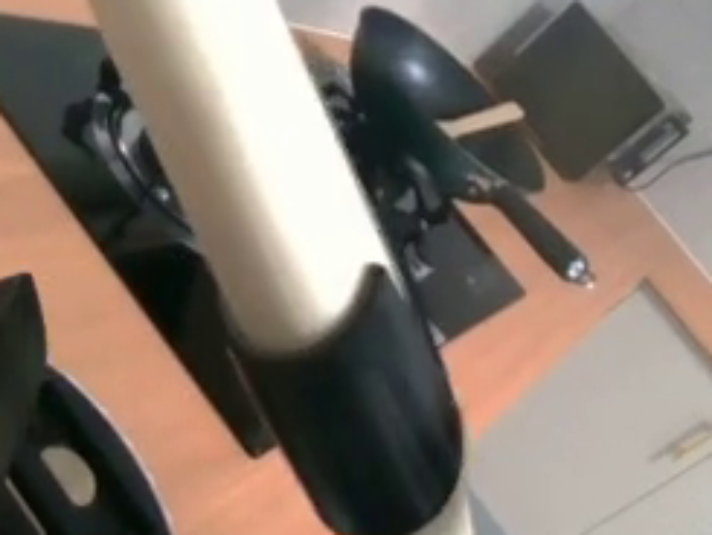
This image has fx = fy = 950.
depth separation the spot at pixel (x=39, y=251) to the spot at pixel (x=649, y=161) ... 4.2 feet.
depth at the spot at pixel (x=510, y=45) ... 5.9 feet.
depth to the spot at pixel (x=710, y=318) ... 6.1 feet.
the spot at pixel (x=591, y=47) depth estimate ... 5.8 feet.
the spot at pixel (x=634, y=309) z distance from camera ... 6.1 feet.
